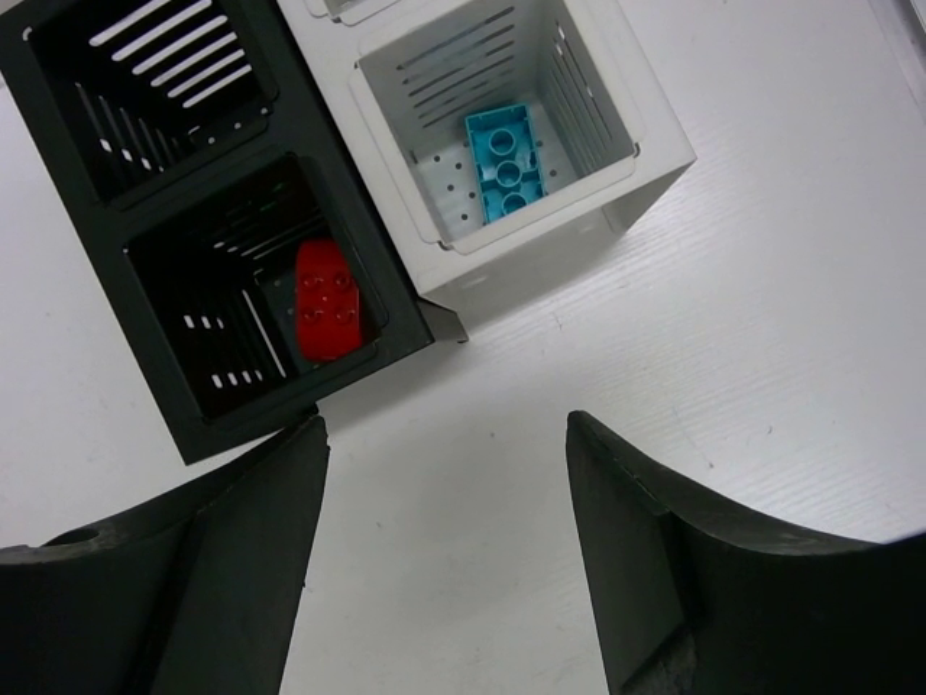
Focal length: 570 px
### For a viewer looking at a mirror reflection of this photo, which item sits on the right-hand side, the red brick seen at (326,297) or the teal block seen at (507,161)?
The red brick

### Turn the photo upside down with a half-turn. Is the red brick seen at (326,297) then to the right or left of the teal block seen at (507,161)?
Right

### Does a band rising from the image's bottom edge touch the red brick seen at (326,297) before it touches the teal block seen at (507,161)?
Yes

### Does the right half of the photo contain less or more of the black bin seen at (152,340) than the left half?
Less

